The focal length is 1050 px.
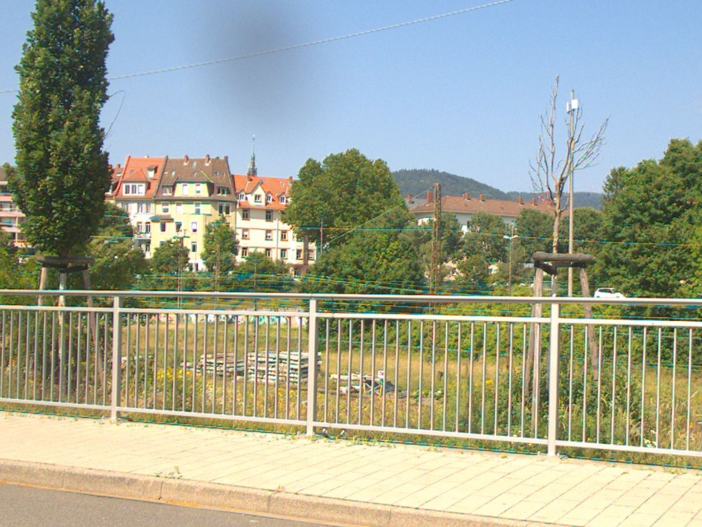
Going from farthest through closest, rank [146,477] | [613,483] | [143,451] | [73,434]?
[73,434], [143,451], [146,477], [613,483]

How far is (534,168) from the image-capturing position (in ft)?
34.7

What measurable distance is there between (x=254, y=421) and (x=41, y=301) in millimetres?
5092

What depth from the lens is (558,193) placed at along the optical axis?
35.0ft

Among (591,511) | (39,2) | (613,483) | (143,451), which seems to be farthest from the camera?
(39,2)

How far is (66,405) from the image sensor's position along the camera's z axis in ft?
38.3

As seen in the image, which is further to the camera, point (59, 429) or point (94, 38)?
point (94, 38)

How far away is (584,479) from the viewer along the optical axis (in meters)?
7.91

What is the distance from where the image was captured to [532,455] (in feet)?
29.2

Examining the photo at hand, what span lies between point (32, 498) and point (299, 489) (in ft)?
6.90

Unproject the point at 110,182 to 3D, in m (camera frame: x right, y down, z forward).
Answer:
(-3.24, -1.05, 14.58)

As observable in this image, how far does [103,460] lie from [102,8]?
7240 mm

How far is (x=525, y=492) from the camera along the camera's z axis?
750 cm

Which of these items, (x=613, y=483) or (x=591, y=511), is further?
(x=613, y=483)

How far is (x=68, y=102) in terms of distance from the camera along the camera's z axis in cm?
1446

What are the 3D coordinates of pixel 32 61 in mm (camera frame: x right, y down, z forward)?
(-4164, -2526, 14242)

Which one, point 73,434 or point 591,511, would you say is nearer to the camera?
point 591,511

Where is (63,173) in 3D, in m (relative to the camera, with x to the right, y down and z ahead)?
(-3.76, -1.14, 14.25)

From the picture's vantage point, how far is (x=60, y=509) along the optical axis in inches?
303

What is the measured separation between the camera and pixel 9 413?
12.2 m

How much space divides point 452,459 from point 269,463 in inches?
60.5

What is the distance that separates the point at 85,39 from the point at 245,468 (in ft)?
24.8

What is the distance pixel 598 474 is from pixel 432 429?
10.9 feet
